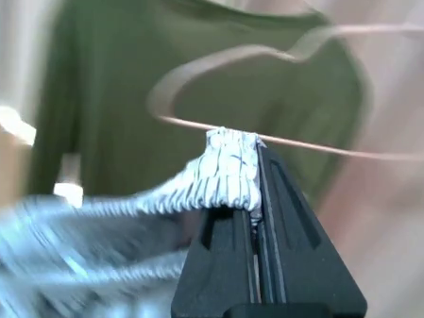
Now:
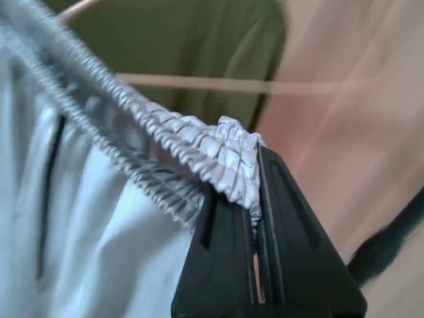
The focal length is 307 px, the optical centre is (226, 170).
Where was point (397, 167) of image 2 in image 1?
out of view
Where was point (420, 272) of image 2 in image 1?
out of view
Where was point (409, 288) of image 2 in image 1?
out of view
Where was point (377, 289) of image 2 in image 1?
out of view
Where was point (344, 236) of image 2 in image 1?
[409, 310]
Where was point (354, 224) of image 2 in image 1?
[422, 298]
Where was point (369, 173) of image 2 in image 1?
out of view
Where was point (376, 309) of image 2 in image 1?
out of view
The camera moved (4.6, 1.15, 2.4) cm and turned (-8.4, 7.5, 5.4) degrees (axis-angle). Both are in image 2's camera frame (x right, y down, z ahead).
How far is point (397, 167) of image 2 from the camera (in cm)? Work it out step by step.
Match in image 1: out of view, so can't triangulate
Depth by eye ≈ 50.8 cm
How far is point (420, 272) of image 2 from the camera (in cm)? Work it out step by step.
Match in image 1: out of view, so can't triangulate
Depth by eye ≈ 56.0 cm
